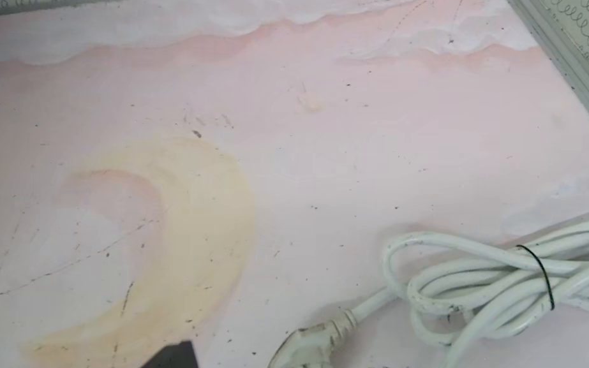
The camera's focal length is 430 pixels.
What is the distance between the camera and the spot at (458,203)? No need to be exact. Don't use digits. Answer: twenty-nine centimetres
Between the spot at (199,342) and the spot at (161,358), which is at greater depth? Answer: the spot at (199,342)
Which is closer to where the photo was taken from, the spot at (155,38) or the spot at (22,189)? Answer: the spot at (22,189)
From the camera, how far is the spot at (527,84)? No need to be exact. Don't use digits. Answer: thirty-three centimetres
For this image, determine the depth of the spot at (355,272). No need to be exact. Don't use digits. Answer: twenty-seven centimetres
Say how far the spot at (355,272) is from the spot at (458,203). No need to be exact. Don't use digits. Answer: eight centimetres
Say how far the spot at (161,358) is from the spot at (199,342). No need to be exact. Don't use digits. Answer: eighteen centimetres
